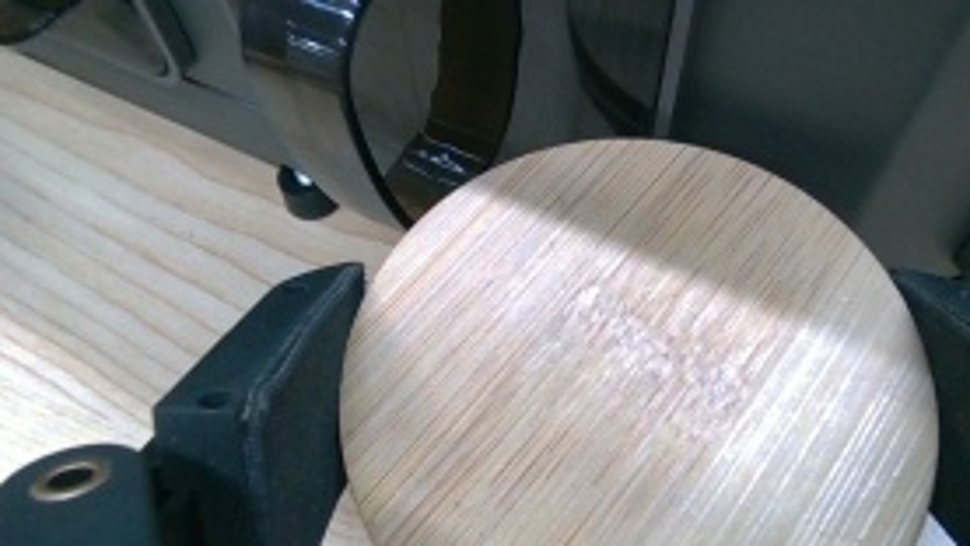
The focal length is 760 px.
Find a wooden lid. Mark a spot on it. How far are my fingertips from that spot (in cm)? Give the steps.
Where the fingertips would meet: at (611, 317), depth ≈ 11.2 cm
Wooden lid: at (639, 397), depth ≈ 8.3 cm
Ahead = object depth - fingertip depth = 8.3 - 11.2 = -2.9 cm
Right of the fingertips ≈ 0.1 cm
Down from the fingertips ≈ 0.7 cm
Total distance = √(ahead² + right² + down²) = √((-2.9)² + 0.1² + 0.7²) = 3.0 cm
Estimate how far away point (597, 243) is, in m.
0.090
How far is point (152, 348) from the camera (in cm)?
18.7
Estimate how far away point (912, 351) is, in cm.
8.6
